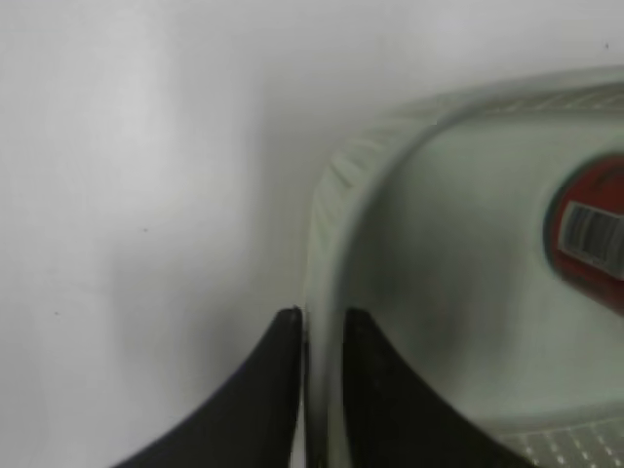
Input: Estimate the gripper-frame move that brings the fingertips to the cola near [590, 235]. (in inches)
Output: That's 3.4 in right, 0.5 in up and 1.7 in forward.
